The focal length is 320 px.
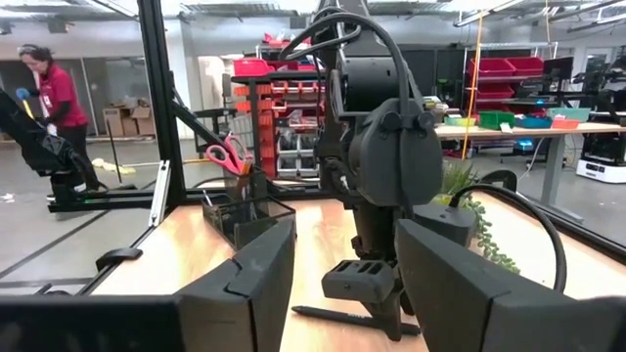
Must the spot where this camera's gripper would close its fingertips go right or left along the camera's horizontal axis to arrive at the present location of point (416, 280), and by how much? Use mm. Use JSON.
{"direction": "right", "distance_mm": 18}

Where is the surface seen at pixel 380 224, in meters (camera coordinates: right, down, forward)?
(0.064, 0.045, 0.304)

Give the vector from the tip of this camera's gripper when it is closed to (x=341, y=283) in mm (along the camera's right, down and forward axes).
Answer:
(13, 71, 160)

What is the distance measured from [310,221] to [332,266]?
170mm

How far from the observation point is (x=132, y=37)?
485.1 centimetres

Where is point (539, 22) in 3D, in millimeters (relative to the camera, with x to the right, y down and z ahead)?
(3520, -2438, 4906)

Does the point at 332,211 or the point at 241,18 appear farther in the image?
the point at 241,18

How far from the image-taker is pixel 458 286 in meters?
0.066

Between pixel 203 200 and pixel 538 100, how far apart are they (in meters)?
4.360

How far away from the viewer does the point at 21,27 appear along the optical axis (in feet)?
15.362

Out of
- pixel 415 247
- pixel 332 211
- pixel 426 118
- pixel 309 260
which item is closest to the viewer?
pixel 415 247

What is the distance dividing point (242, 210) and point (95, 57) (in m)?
5.708

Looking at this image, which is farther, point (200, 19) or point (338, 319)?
point (200, 19)

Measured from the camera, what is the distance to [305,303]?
0.378m

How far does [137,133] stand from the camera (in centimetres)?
516.4

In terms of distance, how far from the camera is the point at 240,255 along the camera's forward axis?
7.7 cm

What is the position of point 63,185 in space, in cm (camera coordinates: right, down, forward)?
(-55.4, 1.7, 69.0)

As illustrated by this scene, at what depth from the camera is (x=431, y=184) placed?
232 mm

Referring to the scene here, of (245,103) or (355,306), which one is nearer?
(355,306)

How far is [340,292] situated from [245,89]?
2626 mm

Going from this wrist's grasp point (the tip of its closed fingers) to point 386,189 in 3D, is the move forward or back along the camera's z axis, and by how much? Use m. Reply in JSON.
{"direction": "forward", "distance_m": 0.120}

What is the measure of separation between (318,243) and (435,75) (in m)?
5.117

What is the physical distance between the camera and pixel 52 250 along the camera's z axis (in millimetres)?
2257

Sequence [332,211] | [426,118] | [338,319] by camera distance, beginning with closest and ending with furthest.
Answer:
[426,118] → [338,319] → [332,211]

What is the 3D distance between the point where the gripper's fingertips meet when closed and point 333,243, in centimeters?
42.8

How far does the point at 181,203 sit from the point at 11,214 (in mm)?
3408

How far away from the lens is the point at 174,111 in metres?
0.664
